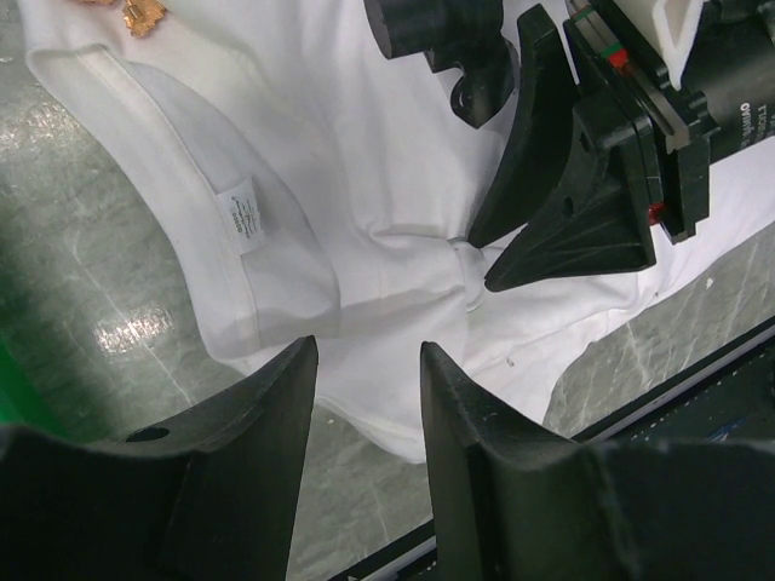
Operator: Which direction, left or right, aligns the end effector with the small rectangular label at (237, 202)?
Robot: left
Operator: Robot, how far are your fingertips from the white garment at (270, 97)? Use centimeters.
Robot: approximately 13.3 cm
Operator: How far does the hand need to go straight ahead to be even with the small rectangular label at (237, 202)? Use centimeters.
Robot: approximately 9.4 cm
